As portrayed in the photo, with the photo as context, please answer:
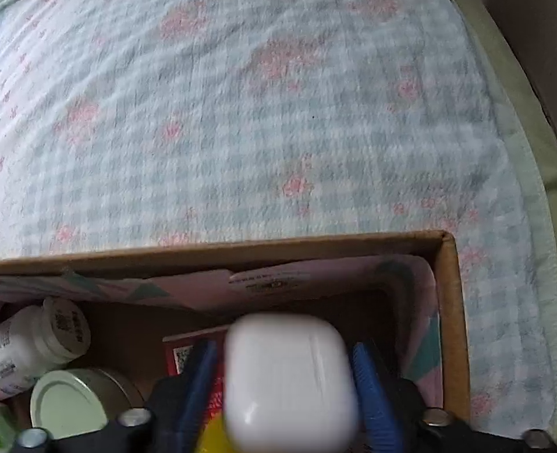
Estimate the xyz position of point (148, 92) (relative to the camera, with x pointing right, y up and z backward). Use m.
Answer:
(-0.101, 0.106, -0.252)

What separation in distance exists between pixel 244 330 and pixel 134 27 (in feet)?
1.010

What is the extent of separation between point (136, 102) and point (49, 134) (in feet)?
0.309

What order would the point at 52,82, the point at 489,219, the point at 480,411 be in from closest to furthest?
the point at 480,411, the point at 489,219, the point at 52,82

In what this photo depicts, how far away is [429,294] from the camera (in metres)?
0.108

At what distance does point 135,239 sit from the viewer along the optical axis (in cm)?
22.2

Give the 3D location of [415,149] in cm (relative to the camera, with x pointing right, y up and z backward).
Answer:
(8.4, 4.9, -20.5)

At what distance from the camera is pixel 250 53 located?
24.7 cm

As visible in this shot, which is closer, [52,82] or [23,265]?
[23,265]

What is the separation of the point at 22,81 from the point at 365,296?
1.322ft

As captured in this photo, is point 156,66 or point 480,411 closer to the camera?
point 480,411

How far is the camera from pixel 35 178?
253 millimetres

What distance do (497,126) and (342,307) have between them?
0.526 feet

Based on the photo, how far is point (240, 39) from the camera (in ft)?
0.828

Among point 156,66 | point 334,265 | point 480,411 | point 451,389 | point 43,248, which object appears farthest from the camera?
point 156,66

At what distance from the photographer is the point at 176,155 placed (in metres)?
0.233

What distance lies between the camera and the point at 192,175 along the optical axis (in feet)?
0.743

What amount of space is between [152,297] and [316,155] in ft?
0.414

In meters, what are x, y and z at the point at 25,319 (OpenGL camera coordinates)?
(-0.155, -0.053, -0.172)

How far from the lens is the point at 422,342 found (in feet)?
0.381

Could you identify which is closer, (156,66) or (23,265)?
(23,265)

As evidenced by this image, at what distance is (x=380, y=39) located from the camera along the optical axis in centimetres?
23.3

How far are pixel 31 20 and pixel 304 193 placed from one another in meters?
0.453
